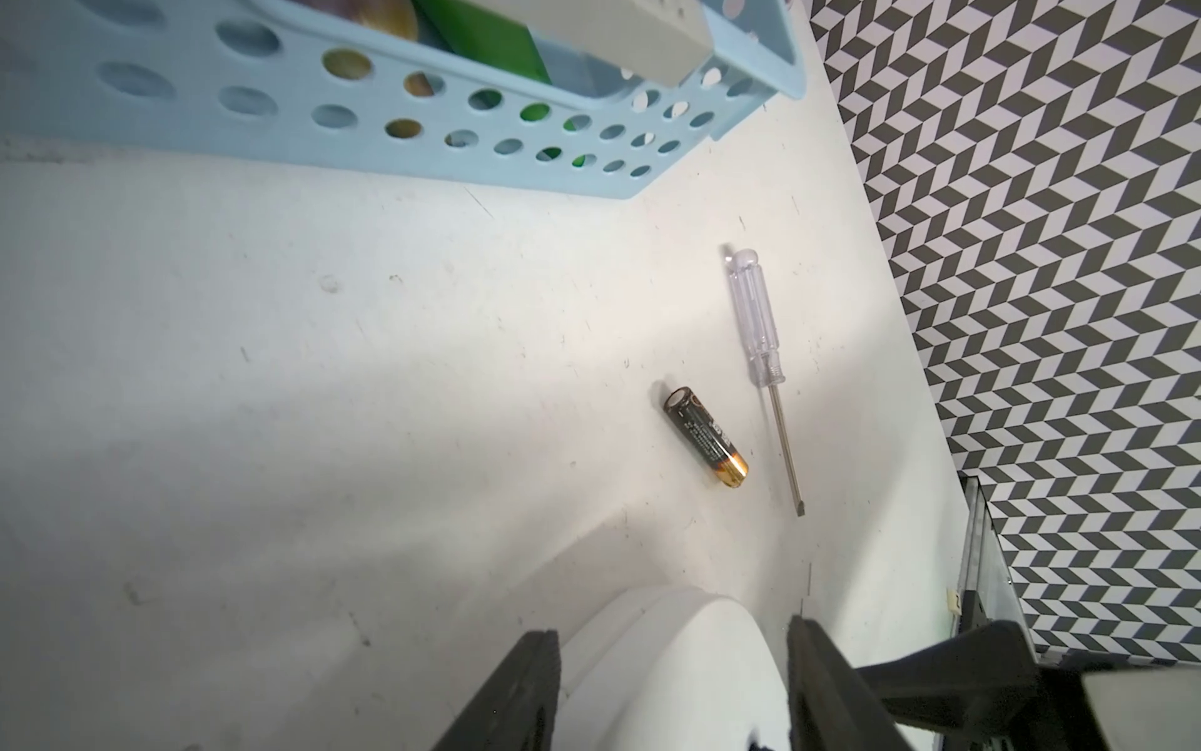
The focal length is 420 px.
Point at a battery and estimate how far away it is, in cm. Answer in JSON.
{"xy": [685, 410], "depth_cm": 18.6}
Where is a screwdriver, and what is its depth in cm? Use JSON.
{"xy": [757, 324], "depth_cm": 24.7}
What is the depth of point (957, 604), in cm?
41.5
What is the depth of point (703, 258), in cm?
23.3
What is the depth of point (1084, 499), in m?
0.529
